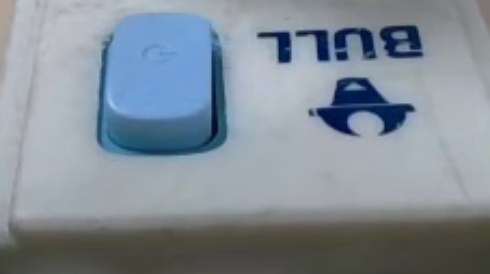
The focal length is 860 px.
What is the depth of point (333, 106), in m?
0.087
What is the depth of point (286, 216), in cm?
7.7
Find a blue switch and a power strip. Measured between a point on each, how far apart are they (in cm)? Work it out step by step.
Blue switch: at (160, 55), depth ≈ 8.8 cm
Power strip: at (286, 169), depth ≈ 8.1 cm
Difference in the image plane ≈ 1.6 cm
Depth difference = 8.8 − 8.1 = 0.7 cm
Straight-line distance = √(difference in the image plane² + depth difference²) = √(1.6² + 0.7²) = 1.7 cm
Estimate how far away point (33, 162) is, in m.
0.081
